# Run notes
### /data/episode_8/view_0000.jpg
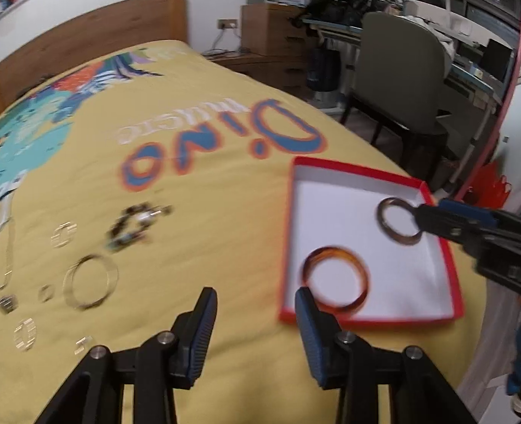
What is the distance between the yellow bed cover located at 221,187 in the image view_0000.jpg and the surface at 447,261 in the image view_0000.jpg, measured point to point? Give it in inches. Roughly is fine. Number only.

12

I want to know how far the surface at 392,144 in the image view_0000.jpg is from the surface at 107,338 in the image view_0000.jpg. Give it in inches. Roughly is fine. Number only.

69

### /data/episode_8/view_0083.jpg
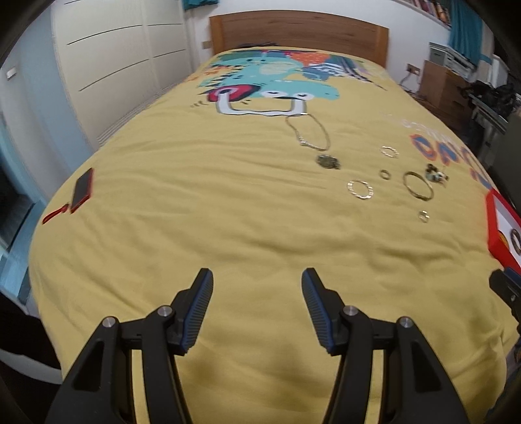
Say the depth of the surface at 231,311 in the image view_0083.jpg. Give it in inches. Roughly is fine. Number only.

7

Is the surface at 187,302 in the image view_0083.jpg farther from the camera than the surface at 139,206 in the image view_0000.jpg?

no

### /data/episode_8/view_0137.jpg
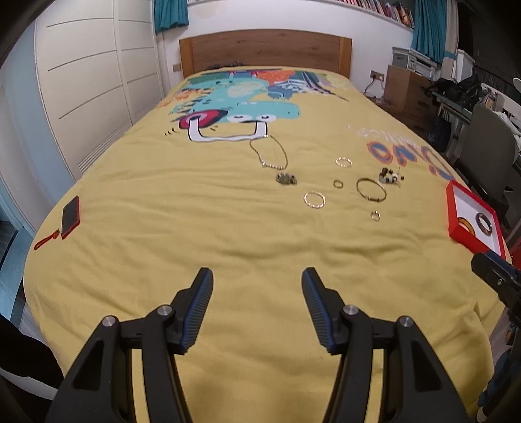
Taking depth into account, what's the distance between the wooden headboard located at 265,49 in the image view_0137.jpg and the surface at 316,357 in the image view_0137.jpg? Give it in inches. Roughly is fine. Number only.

77

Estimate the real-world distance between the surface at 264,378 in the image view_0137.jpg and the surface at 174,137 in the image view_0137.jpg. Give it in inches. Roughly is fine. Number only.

25

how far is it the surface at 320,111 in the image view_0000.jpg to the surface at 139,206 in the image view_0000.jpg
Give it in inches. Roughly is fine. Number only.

19

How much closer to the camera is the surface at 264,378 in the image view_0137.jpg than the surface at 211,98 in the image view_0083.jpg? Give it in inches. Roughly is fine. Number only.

16

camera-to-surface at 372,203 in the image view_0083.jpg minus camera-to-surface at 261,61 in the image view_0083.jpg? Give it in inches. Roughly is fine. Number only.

-29

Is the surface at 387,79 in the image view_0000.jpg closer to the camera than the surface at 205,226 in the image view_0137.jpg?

no

